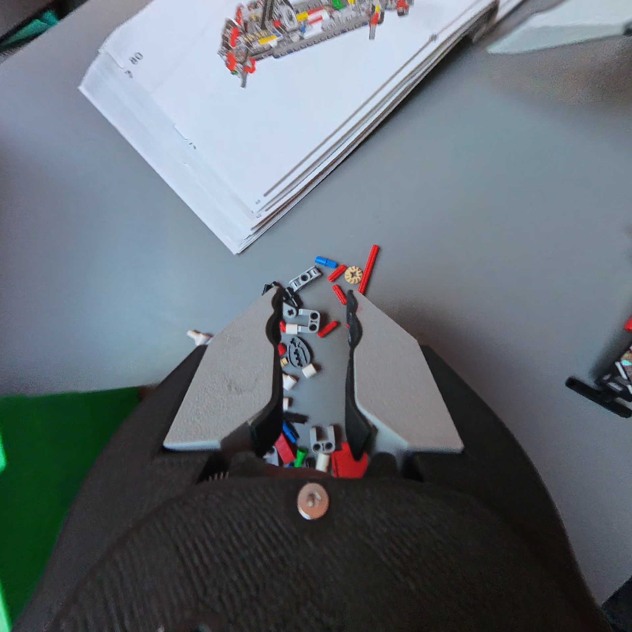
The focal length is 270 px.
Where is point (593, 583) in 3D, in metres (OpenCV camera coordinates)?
(0.179, 0.172, 0.170)

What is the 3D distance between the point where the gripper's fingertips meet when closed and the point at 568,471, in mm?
209

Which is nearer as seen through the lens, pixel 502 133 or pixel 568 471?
pixel 568 471

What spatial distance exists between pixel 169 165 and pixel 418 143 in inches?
7.54

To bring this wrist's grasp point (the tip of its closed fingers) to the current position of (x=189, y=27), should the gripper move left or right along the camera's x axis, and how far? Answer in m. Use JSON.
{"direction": "left", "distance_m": 0.099}

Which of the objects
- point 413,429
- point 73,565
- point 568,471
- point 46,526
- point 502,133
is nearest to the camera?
point 73,565

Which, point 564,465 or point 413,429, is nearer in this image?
point 413,429

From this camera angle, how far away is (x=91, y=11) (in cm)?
21.9

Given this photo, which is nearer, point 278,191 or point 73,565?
point 73,565

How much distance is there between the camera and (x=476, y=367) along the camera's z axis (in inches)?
7.33

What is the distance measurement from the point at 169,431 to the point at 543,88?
0.33m

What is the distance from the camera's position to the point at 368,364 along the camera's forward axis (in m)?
0.09

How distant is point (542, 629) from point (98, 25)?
15.55 inches

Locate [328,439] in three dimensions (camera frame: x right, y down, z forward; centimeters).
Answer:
(0.8, 8.3, 17.8)

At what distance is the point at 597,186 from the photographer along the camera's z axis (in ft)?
0.64

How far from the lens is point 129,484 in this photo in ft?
0.18

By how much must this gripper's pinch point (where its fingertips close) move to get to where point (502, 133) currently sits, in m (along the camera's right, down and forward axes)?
(0.142, -0.124, 0.050)

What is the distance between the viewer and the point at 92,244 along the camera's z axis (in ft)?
0.66

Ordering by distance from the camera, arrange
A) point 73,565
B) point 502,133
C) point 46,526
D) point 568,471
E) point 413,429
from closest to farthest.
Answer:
point 73,565 < point 413,429 < point 46,526 < point 568,471 < point 502,133

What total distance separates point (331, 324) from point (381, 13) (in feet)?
0.76

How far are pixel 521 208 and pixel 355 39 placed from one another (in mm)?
175

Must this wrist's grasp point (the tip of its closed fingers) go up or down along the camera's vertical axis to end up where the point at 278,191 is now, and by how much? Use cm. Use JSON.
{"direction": "up", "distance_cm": 7.4}

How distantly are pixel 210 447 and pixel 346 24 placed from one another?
286 mm

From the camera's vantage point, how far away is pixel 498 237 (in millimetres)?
195

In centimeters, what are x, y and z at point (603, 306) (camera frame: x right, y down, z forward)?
(20.4, -0.7, 18.8)

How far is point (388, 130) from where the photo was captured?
0.20m

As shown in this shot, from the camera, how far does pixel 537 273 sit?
0.19 meters
